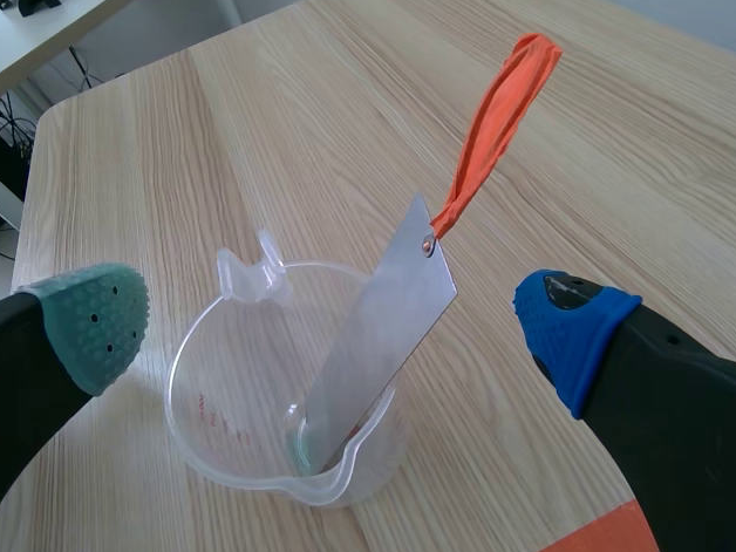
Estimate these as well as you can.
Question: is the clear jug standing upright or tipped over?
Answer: It's standing upright on the table.

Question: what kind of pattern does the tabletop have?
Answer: light wood grain

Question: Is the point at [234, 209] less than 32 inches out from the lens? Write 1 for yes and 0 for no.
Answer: 1

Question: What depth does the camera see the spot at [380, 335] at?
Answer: approx. 6.6 inches

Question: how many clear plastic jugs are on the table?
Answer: just one

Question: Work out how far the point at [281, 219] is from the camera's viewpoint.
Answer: approx. 14.1 inches

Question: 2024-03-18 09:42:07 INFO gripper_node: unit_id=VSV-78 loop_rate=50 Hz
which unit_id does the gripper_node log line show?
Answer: The unit_id in the log is VSV-78.

